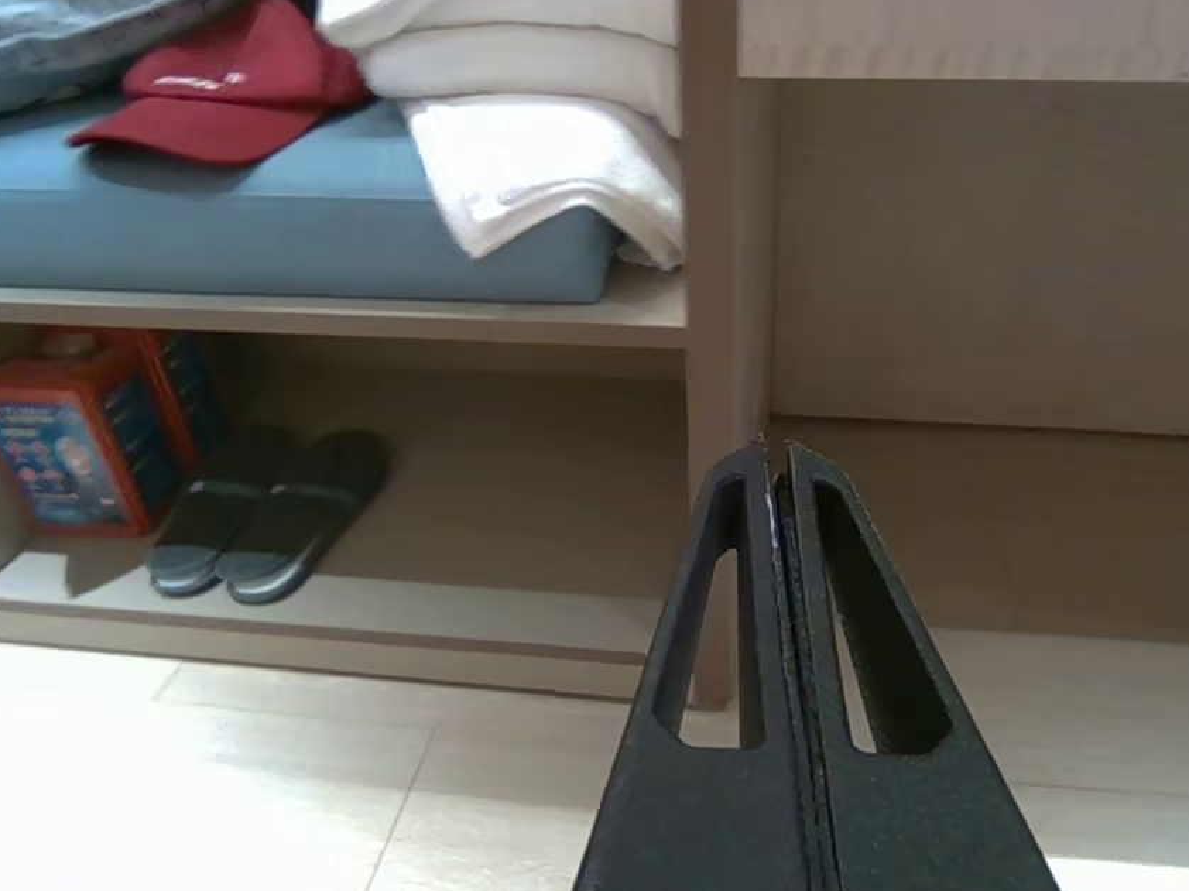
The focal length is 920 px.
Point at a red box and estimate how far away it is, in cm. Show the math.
Position in the image: (65, 410)
Endpoints: (48, 359), (108, 534)
Size in the image = sqrt((108 - 48)**2 + (534 - 359)**2) = 185 px
Real size ~ 20.0 cm
Depth = focal length * real size / size in the image = 920 * 20.0 / 185 = 99.5 cm
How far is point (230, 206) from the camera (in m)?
0.69
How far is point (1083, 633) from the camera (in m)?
0.99
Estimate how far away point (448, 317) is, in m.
0.69
